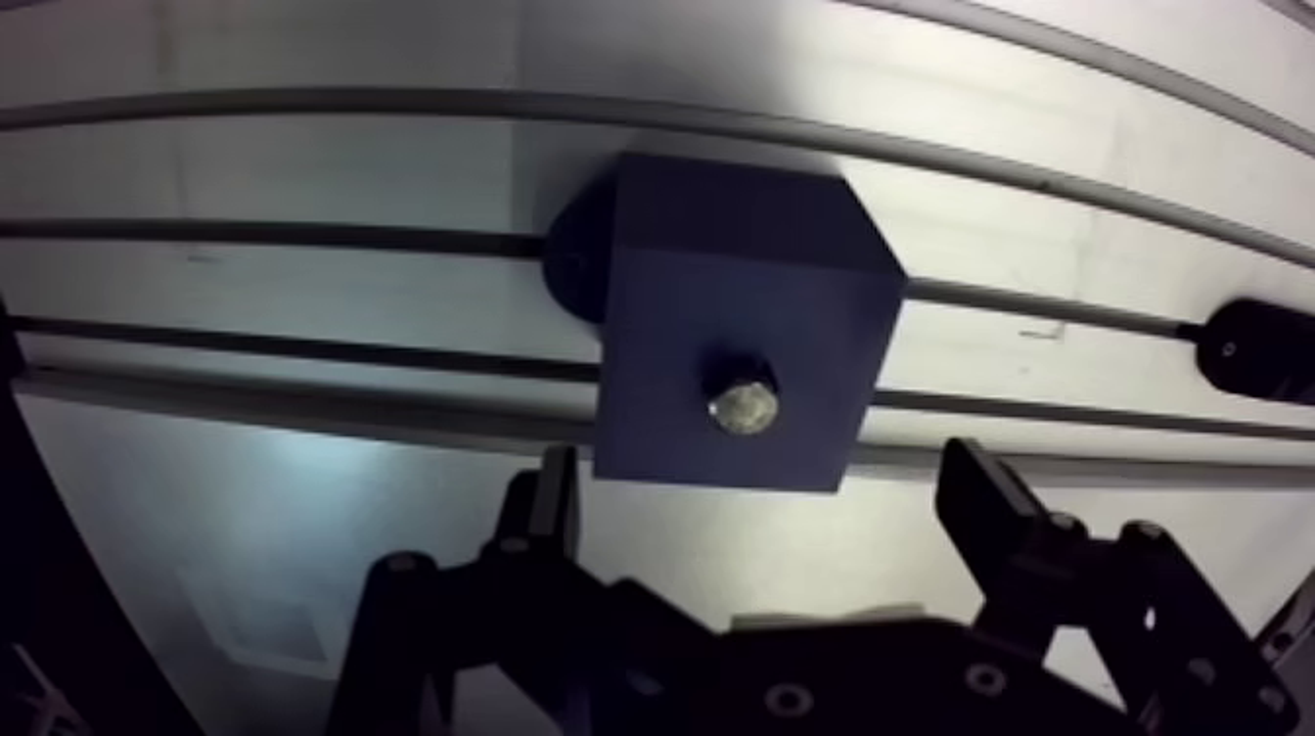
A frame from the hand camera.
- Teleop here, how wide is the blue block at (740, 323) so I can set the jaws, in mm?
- 73 mm wide.
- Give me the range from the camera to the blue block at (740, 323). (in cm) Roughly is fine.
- Around 19 cm.
